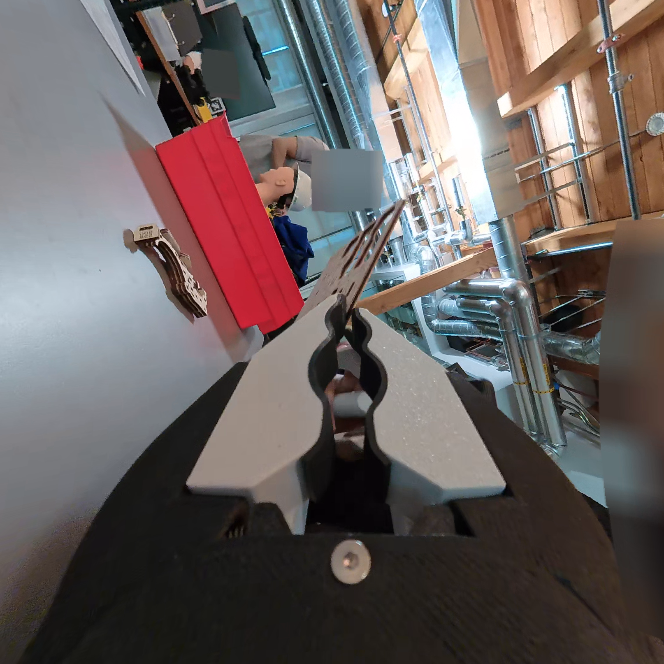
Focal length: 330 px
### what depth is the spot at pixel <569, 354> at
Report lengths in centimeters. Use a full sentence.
Seen from the camera, the spot at pixel <569, 354> lies at a depth of 252.6 cm.

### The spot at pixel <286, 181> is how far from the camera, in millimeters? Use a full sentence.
The estimated depth of the spot at pixel <286, 181> from the camera is 1882 mm.

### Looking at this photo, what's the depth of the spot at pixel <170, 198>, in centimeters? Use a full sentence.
The estimated depth of the spot at pixel <170, 198> from the camera is 42.9 cm.

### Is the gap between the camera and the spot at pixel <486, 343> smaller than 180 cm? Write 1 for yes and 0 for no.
0

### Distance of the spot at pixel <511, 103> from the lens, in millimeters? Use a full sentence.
The camera sees the spot at pixel <511, 103> at a depth of 2608 mm.

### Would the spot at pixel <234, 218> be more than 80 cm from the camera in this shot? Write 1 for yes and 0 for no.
0

